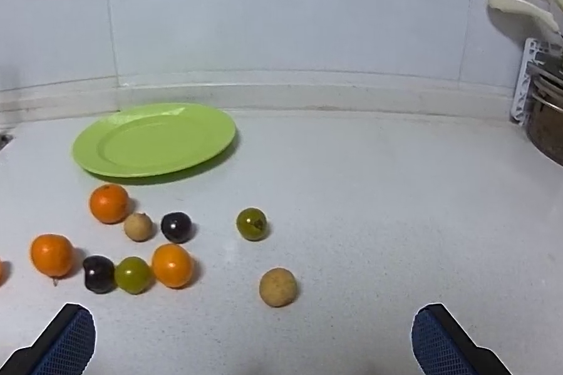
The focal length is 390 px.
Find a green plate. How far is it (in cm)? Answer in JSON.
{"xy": [154, 139], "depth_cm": 51.0}
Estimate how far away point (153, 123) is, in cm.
55.0
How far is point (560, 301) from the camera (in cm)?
25.6
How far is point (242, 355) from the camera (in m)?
0.242
